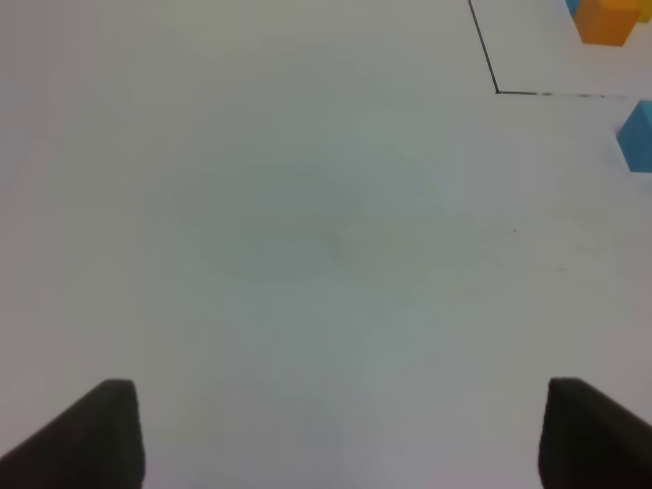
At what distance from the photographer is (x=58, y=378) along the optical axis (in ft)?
1.141

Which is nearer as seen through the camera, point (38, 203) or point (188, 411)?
point (188, 411)

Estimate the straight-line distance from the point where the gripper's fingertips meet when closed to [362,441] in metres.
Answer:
0.235

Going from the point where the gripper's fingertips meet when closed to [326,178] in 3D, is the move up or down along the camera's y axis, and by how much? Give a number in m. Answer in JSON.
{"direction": "up", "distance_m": 0.081}

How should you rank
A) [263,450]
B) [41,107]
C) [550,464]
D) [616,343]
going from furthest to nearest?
[41,107] → [616,343] → [263,450] → [550,464]

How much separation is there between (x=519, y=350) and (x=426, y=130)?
0.189 metres

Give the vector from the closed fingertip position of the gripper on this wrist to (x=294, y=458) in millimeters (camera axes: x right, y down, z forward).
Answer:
(-23, 84, 213)

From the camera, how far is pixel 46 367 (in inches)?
13.79

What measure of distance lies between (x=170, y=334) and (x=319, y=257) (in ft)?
0.350

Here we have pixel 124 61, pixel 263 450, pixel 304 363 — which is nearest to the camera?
pixel 263 450

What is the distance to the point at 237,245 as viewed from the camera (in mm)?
408

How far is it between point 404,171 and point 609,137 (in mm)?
177

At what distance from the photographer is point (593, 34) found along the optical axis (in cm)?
55.9

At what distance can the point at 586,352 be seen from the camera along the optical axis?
0.391m

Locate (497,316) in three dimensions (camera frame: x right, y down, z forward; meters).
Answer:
(0.107, 0.044, 0.399)

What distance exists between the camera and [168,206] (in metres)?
0.419

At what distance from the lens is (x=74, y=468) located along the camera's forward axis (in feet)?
0.305

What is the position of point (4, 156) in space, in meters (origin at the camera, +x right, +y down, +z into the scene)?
(-0.224, -0.063, 0.427)

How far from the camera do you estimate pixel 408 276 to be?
1.341 ft

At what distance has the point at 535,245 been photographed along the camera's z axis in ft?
1.423

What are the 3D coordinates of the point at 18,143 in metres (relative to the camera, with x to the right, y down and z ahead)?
(-0.218, -0.074, 0.435)

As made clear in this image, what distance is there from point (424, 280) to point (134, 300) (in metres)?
0.184

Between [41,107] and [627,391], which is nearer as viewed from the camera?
[627,391]

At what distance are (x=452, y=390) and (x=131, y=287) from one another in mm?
205

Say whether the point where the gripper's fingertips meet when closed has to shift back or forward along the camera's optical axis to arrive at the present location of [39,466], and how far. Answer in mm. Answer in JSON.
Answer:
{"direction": "back", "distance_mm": 36}

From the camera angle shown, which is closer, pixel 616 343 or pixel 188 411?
pixel 188 411

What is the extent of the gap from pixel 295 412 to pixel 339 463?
1.45 inches
